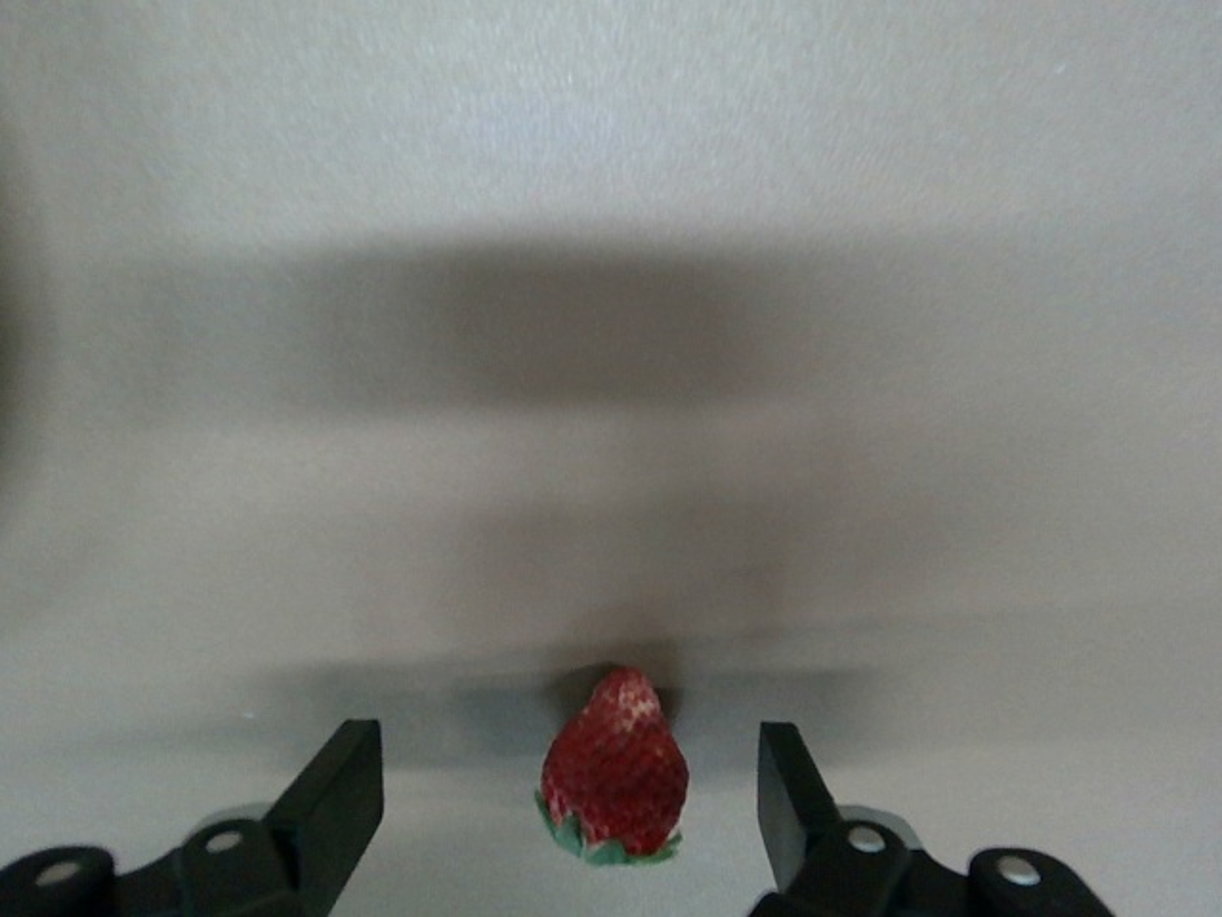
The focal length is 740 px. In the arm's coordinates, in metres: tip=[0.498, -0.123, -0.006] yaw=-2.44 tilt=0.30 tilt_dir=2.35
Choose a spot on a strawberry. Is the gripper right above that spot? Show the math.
Strawberry: at (613, 793)
Going straight down, the gripper lands at: (570, 746)
Gap right in the picture ≈ 0.010 m
Gap up in the picture ≈ 0.011 m, after correcting for the viewing angle (in raw pixels, the point is below the landing spot)
Picture right, in the arm's axes = (cos(yaw), sin(yaw)) = (cos(-2.44), sin(-2.44)) = (-0.764, -0.645)
Picture up, in the arm's axes = (-sin(yaw), cos(yaw)) = (0.645, -0.764)
Move = gap right * picture right + gap up * picture up = 0.010 * (-0.764, -0.645) + 0.011 * (0.645, -0.764) = (-0.001, -0.015) m
Goal = tip + move = (0.498, -0.123) + (-0.001, -0.015) = (0.497, -0.138) m
Length of the move = sqrt((-0.001)^2 + (-0.015)^2) = 0.015 m
Lined up (within 0.02 m)? 0.015 < 0.02, so yes
